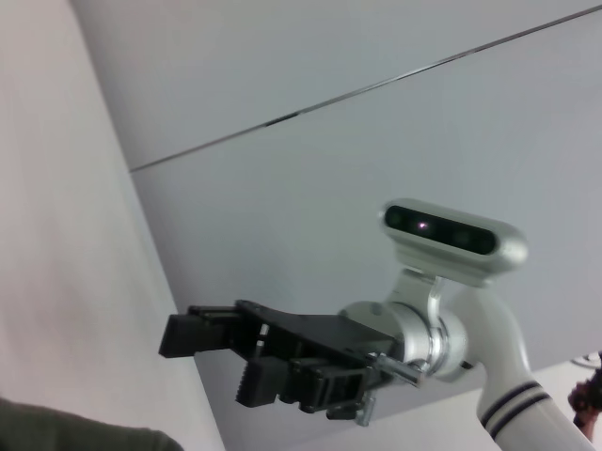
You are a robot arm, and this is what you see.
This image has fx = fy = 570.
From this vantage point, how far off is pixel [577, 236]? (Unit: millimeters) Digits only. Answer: 652
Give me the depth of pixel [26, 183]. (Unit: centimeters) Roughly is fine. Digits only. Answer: 42
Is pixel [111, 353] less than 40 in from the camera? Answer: yes
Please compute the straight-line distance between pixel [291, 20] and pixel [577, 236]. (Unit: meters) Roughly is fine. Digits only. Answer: 0.40
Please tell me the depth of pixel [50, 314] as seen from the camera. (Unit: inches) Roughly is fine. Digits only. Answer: 16
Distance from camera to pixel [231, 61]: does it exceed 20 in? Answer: yes
